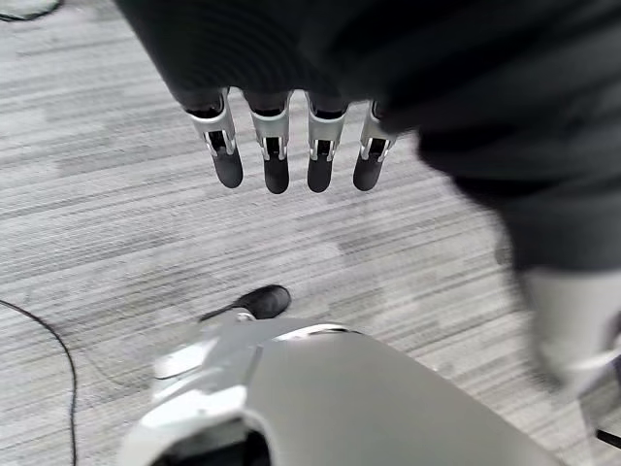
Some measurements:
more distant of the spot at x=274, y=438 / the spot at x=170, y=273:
spot at x=170, y=273
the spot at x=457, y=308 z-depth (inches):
27.5
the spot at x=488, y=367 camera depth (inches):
27.6
